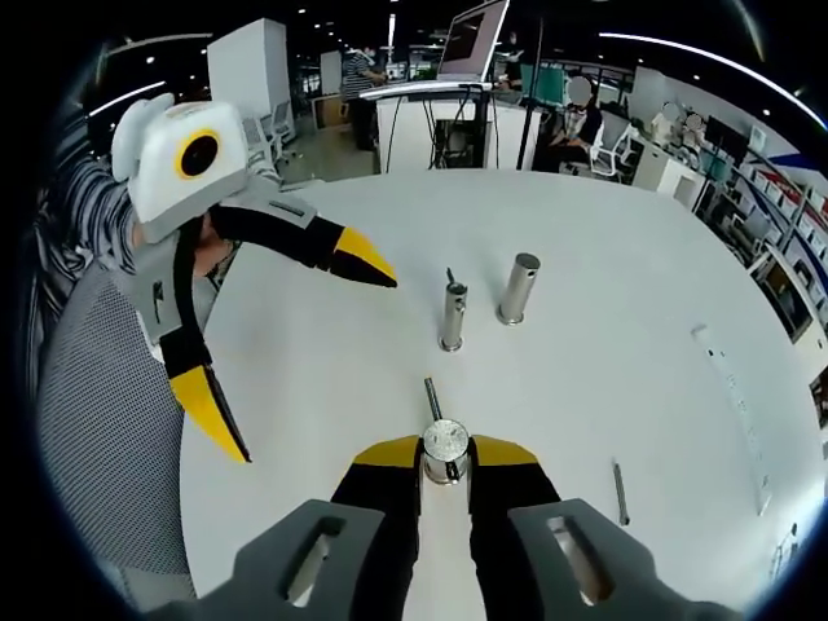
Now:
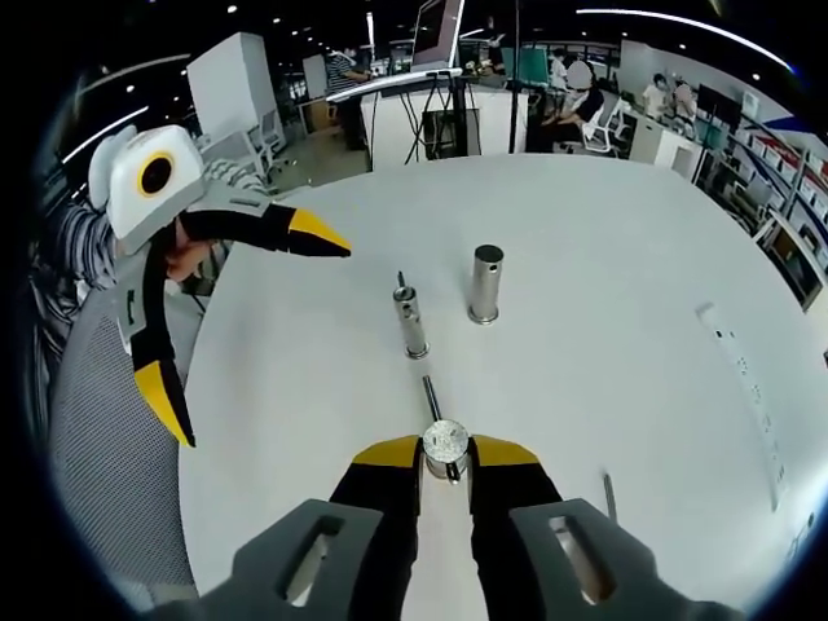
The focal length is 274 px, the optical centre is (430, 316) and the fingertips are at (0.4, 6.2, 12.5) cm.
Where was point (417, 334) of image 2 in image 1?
[454, 328]
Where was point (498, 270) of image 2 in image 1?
[534, 277]
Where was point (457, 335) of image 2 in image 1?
[482, 335]
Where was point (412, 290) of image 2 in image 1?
[463, 287]
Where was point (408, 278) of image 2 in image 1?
[455, 276]
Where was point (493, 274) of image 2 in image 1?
[529, 280]
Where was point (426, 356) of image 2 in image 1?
[458, 350]
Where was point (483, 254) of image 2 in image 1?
[523, 260]
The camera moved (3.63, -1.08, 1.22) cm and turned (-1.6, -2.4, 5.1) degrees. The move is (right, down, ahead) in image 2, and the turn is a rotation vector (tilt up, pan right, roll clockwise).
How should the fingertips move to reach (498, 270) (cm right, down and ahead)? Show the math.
In image 1: (534, 277)
Lens distortion: small
With the camera's turn undone = (534, 277) rotated by (1.6, 2.4, -5.1) degrees = (544, 259)
Parallax in x = 544 - 498 = 46 px
Pixels from centre = 544 - 430 = 114 px
Depth = (focal length * move right - pixels from centre * move ahead) / parallax = (274 * 3.63 - 114 * 1.22) / 46 = (994.62 - 139.08) / 46 = 855.54 / 46 = 18.6 cm
Right of the camera ~ 4.8 cm
Down from the camera ~ -3.2 cm
Offset = (right, down, depth) - fingertips = (4.8, -3.2, 18.6) - (0.4, 6.2, 12.5) = (4.4, -9.4, 6.1) cm
Would the fingertips close on that exact spot? no
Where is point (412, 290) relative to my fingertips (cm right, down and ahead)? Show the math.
In image 1: (463, 287)
Lens distortion: small
With the camera's turn undone = (463, 287) rotated by (1.6, 2.4, -5.1) degrees = (472, 276)
Parallax in x = 472 - 412 = 60 px
Pixels from centre = 472 - 430 = 42 px
Depth = (focal length * move right - pixels from centre * move ahead) / parallax = (274 * 3.63 - 42 * 1.22) / 60 = (994.62 - 51.24) / 60 = 943.38 / 60 = 15.7 cm
Right of the camera = (x - centre x) * depth / focal length = (412 - 430) * 15.7 / 274 = -1.0 cm
Down from the camera = (y - centre y) * depth / focal length = (290 - 316) * 15.7 / 274 = -1.5 cm
Offset = (right, down, depth) - fingertips = (-1.0, -1.5, 15.7) - (0.4, 6.2, 12.5) = (-1.4, -7.7, 3.2) cm
Would the fingertips close on that exact spot? no
